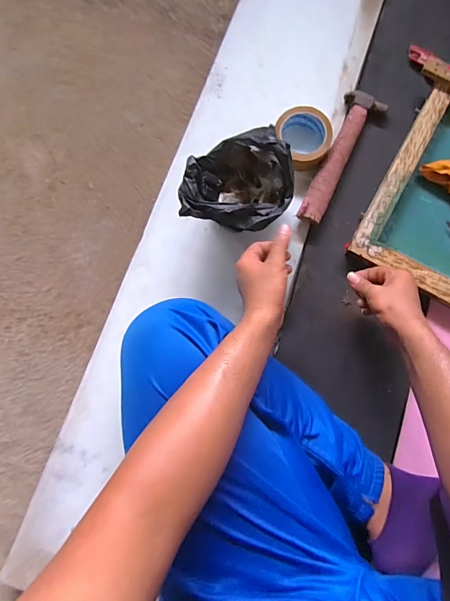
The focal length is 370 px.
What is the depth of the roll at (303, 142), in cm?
66.8
